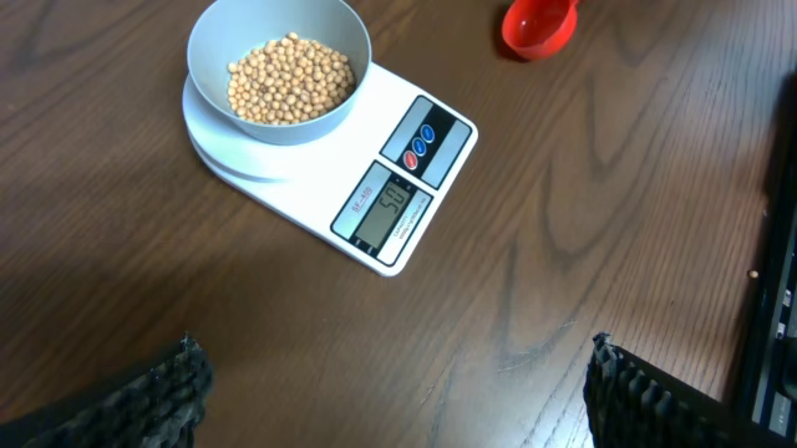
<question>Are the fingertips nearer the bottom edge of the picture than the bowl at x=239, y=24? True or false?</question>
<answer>True</answer>
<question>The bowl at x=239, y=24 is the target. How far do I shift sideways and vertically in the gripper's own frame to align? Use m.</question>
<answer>0.119 metres to the left / 0.074 metres up</answer>
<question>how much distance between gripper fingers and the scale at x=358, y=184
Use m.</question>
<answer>0.227 metres</answer>
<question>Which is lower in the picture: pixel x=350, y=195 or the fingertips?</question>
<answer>The fingertips</answer>
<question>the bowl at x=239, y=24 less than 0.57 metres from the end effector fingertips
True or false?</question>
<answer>True</answer>
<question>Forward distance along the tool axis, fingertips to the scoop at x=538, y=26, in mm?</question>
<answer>354 millimetres</answer>
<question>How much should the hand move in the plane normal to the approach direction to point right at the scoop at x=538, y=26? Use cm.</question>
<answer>12.9 centimetres to the right / 7.3 centimetres up</answer>
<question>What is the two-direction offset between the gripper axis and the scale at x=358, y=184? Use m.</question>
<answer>0.033 metres to the left / 0.038 metres down</answer>
